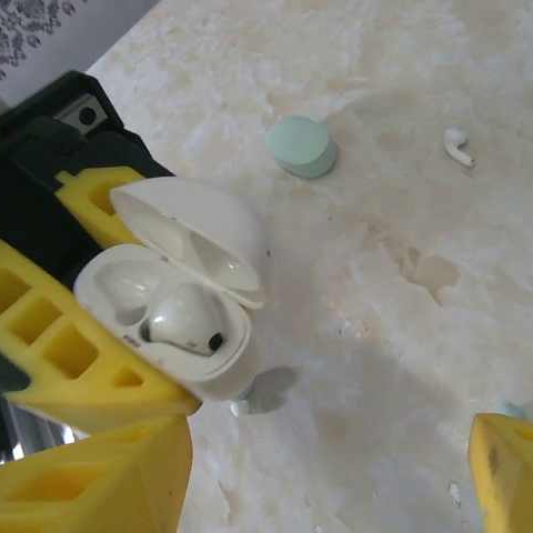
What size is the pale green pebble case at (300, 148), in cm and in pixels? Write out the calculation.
Actual size ≈ 4.5 cm
Edge pixels: (282, 167), (323, 126)
Apparent size = √((323 - 282)² + (167 - 126)²) = 58 px
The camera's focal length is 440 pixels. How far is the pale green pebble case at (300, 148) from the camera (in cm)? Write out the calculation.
Depth = focal length × actual size / apparent size = 440 × 4.5 / 58 = 34.1 cm
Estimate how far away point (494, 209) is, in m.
0.29
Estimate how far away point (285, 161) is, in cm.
33.5
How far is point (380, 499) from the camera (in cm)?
24.4
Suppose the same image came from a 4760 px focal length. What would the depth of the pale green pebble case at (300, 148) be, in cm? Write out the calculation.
Depth = focal length × actual size / apparent size = 4760 × 4.5 / 58 = 369.3 cm
